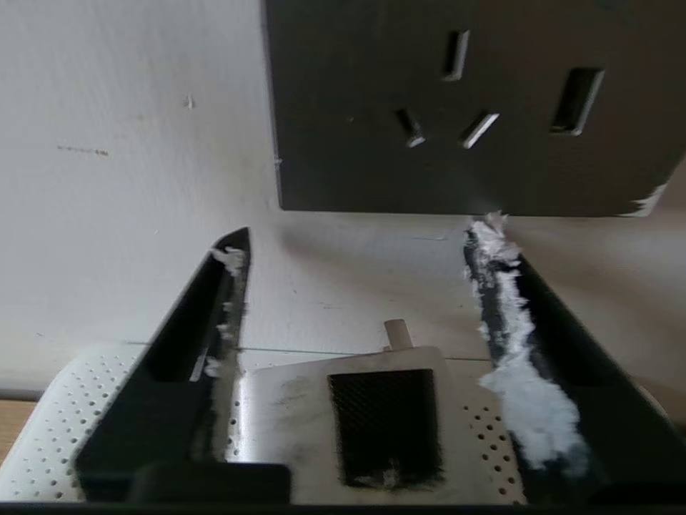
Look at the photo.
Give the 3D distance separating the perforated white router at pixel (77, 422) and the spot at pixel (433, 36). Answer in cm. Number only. 14.9
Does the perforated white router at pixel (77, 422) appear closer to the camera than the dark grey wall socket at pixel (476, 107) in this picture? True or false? false
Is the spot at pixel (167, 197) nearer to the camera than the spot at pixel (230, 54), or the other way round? spot at pixel (230, 54)
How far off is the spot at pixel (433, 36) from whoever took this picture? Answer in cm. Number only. 8.2
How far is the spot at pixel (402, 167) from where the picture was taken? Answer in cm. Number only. 10.1
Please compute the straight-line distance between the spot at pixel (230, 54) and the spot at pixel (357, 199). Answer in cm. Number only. 4.1
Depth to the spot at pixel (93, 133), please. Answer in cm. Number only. 10.7
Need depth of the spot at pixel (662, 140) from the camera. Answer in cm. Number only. 9.7
